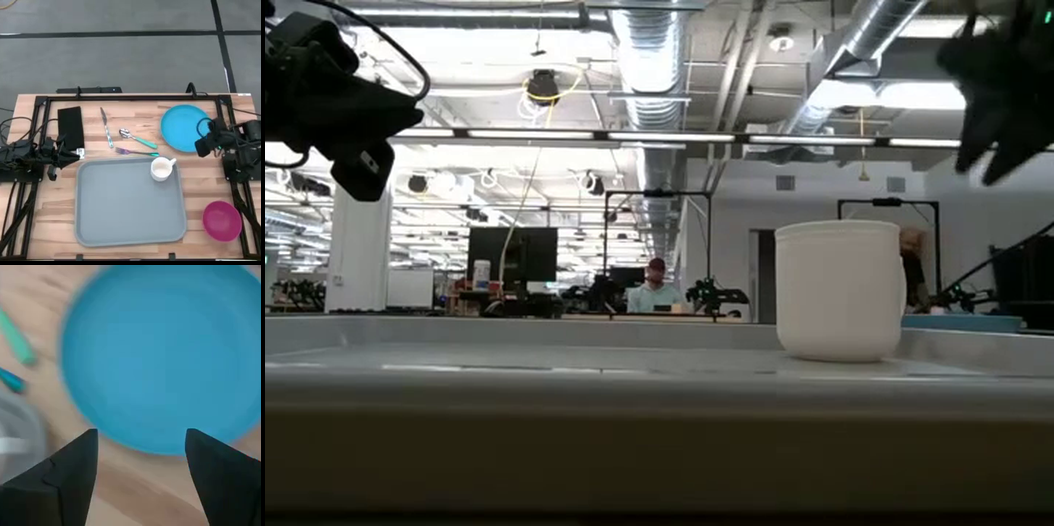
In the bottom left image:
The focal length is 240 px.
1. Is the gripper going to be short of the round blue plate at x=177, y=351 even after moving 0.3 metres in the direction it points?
No.
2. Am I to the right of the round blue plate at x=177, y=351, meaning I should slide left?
No.
